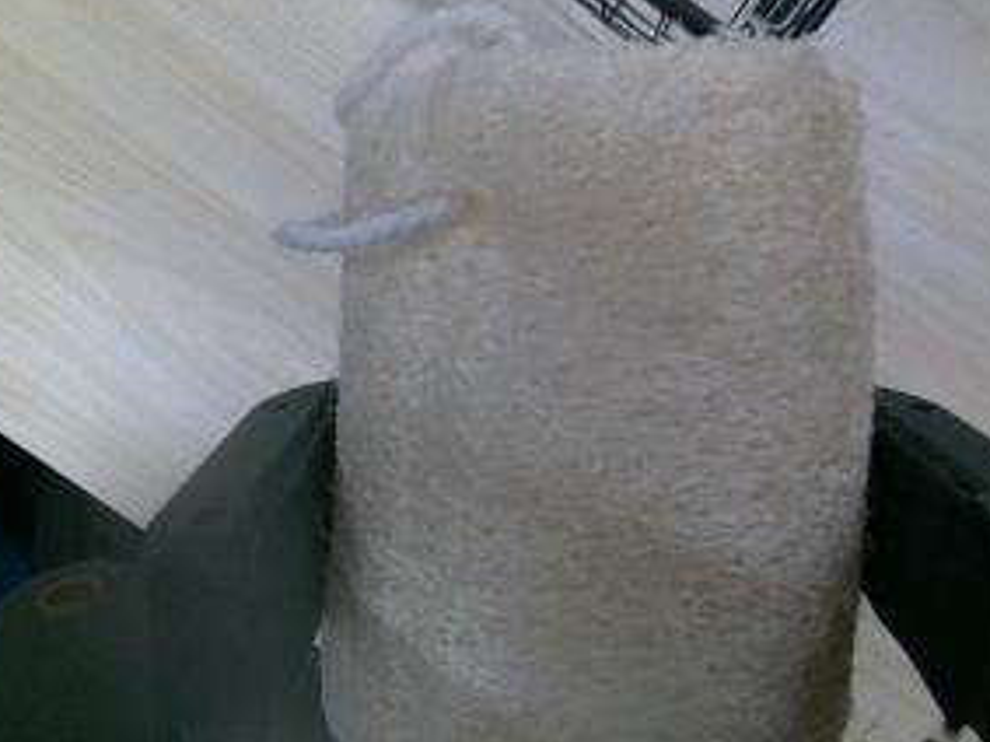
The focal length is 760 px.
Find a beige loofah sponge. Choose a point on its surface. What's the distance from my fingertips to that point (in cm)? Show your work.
Where the fingertips would meet: pixel (580, 428), depth ≈ 11.2 cm
Beige loofah sponge: pixel (603, 421), depth ≈ 6.9 cm
Ahead = object depth - fingertip depth = 6.9 - 11.2 = -4.3 cm
Right of the fingertips ≈ -0.1 cm
Down from the fingertips ≈ -0.3 cm
Total distance = √(ahead² + right² + down²) = √((-4.3)² + (-0.1)² + (-0.3)²) = 4.3 cm
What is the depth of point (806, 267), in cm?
6.7
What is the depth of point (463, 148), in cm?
7.0
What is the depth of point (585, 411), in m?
0.07
